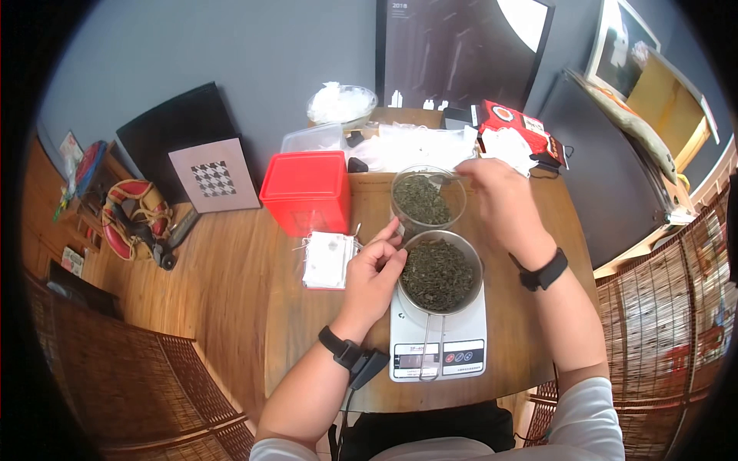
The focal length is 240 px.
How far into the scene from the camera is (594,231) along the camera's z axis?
76.7 cm

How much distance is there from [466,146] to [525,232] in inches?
10.98

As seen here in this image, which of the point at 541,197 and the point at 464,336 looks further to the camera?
the point at 541,197

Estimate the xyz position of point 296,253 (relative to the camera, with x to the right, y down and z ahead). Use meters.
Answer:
(-0.155, 0.046, 0.394)

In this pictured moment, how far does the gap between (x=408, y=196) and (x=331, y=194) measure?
13.0cm

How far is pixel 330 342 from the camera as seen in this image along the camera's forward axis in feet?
0.907

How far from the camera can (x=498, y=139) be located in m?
0.446

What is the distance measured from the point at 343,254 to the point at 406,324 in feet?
0.478

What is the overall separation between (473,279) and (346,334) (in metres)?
0.191

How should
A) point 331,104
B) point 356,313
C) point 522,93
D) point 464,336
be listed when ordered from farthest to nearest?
point 522,93
point 331,104
point 464,336
point 356,313

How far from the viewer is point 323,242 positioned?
0.375 metres

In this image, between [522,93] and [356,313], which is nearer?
[356,313]

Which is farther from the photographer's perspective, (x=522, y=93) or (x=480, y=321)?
(x=522, y=93)

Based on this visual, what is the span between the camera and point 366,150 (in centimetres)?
45.0

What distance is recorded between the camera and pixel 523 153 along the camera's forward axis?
43.3 cm

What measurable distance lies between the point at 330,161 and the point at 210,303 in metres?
1.118

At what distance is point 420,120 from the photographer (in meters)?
0.557

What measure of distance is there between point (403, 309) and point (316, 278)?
0.145 metres

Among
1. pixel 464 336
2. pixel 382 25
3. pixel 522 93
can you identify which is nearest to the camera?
pixel 464 336

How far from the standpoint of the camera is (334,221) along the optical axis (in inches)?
14.33

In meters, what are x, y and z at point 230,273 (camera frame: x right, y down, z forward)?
(-0.801, 0.240, 1.030)

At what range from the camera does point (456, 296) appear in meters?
0.303

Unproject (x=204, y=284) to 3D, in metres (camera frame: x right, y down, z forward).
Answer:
(-0.958, 0.301, 0.969)
